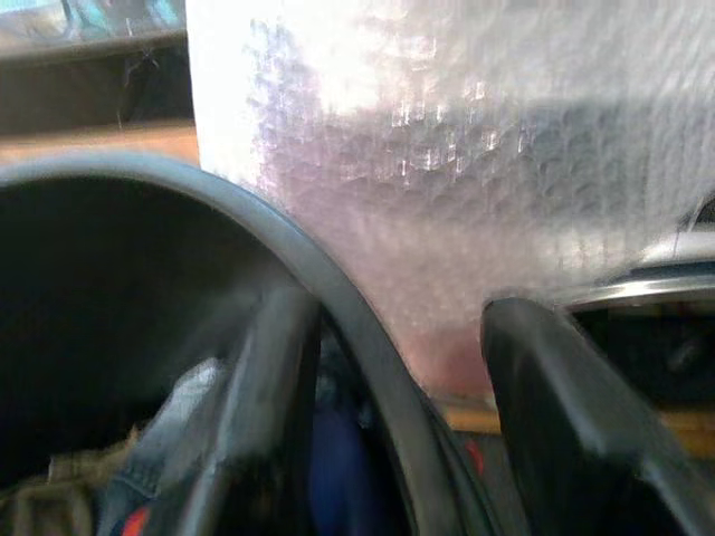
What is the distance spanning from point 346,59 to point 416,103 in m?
0.023

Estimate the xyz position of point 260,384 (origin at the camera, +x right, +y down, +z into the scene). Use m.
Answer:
(-0.014, 0.017, 0.065)

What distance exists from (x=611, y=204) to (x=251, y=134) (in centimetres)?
12.7

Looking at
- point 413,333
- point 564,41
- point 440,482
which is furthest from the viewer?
point 413,333

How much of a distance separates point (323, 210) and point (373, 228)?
0.063ft

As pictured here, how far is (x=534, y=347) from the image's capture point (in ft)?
0.248

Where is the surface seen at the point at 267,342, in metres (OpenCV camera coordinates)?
(-0.016, 0.013, 0.077)

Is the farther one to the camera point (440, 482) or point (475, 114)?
point (475, 114)

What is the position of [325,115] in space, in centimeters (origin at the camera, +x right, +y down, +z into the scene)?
(-1.1, -4.6, 13.8)

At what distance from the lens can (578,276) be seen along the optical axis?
180 millimetres

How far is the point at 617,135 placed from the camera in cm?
14.0

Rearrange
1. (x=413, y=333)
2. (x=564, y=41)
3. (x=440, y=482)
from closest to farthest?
1. (x=440, y=482)
2. (x=564, y=41)
3. (x=413, y=333)

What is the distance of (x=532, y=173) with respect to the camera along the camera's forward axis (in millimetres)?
145

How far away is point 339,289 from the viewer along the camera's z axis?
10.7 cm

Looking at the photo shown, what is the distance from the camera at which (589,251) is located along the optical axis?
0.172 meters

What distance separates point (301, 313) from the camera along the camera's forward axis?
93mm

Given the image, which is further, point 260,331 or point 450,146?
point 450,146

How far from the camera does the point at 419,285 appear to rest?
17.8cm

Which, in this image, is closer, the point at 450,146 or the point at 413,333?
the point at 450,146

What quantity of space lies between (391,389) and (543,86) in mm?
94

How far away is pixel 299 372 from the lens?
0.077 meters

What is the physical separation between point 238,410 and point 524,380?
0.048 m

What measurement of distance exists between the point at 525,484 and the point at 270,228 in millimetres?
83
